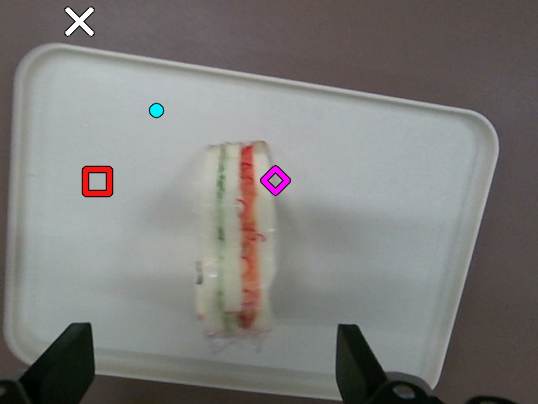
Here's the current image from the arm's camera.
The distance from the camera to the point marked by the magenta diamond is 34 centimetres.
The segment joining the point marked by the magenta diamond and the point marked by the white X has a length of 19 centimetres.
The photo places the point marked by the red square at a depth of 33 centimetres.
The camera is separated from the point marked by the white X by 30 centimetres.
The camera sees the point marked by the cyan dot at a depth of 32 centimetres.
